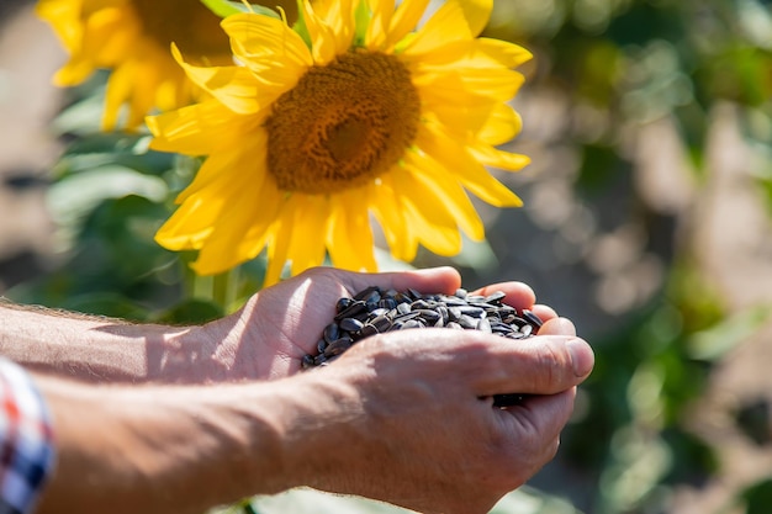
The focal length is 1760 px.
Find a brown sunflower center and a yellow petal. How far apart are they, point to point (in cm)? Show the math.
Brown sunflower center: at (342, 123), depth ≈ 105.9 cm
Yellow petal: at (239, 218), depth ≈ 104.7 cm
Gap in the image plane ≈ 8.3 cm
Depth gap = 105.9 − 104.7 = 1.2 cm
Total distance = √(gap in the image plane² + depth gap²) = √(8.3² + 1.2²) = 8.4 cm
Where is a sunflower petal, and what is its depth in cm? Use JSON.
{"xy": [199, 128], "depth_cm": 100.3}
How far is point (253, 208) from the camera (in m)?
1.054
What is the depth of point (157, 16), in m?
1.156
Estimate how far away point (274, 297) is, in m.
1.039
